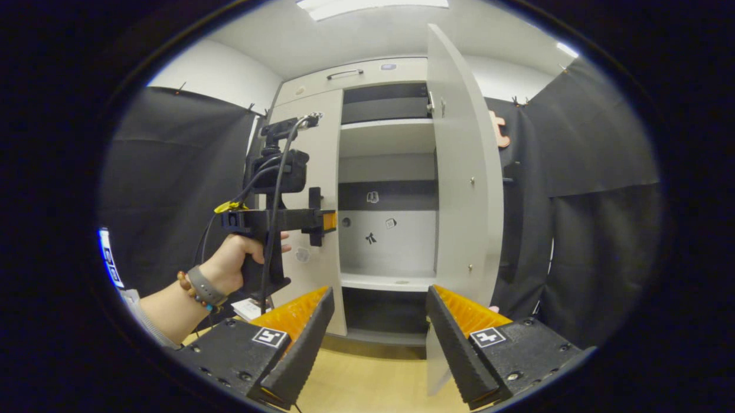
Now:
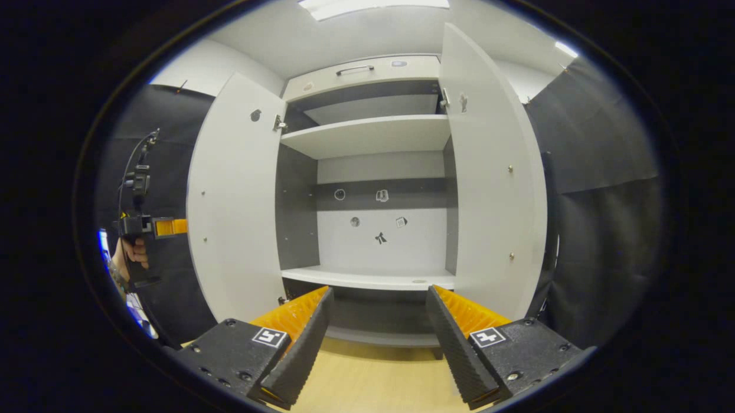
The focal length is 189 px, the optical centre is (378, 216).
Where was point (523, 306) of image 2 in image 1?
hidden
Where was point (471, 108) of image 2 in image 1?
[448, 114]
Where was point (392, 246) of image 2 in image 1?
[382, 246]
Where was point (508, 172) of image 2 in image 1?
[470, 184]
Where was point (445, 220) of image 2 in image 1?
[433, 222]
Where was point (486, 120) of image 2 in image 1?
[458, 126]
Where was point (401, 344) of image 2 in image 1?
[385, 342]
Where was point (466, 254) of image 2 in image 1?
[443, 258]
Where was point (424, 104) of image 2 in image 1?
[415, 107]
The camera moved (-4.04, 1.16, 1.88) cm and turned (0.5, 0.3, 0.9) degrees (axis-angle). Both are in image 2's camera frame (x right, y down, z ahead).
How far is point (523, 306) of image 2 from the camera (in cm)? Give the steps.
In image 1: hidden, so can't triangulate
Estimated depth: about 12.1 cm
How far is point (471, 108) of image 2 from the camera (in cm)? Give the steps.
In image 1: (448, 114)
Lens distortion: too large to triangulate
Estimated depth: about 22.7 cm
